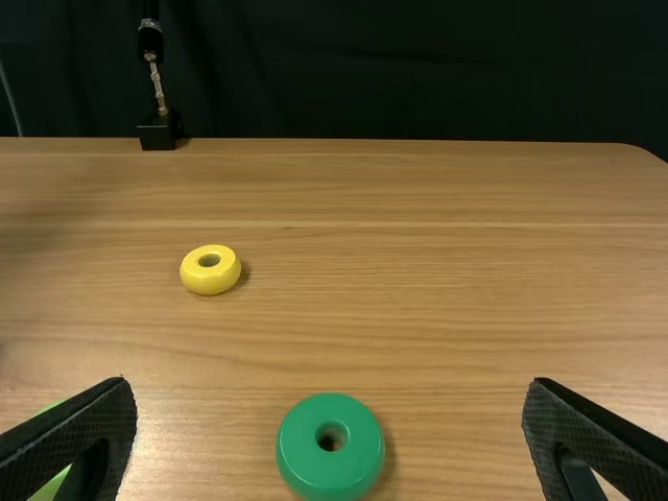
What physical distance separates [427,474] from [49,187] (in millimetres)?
503

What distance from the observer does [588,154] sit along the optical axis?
567 millimetres

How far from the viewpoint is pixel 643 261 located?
0.37 meters

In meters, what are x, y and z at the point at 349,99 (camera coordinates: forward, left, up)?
(0.668, -0.036, 0.252)

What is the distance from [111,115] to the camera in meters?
0.70

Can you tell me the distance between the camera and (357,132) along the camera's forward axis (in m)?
0.70

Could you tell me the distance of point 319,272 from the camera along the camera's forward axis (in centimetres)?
35.4

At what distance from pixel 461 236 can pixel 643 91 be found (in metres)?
0.49

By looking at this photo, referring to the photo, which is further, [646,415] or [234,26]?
[234,26]

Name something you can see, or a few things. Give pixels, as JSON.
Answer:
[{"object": "dark green ring", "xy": [297, 459]}]

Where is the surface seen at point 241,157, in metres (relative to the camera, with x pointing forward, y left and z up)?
(0.546, 0.115, 0.128)

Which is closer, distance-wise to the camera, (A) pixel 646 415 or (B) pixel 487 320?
(A) pixel 646 415

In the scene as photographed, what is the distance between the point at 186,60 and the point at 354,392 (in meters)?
0.61

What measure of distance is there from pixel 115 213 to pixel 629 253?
1.699 ft

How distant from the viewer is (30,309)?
1.032 ft

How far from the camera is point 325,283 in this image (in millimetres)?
343

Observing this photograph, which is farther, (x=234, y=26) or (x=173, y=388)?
(x=234, y=26)

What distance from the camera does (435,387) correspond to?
0.26 metres
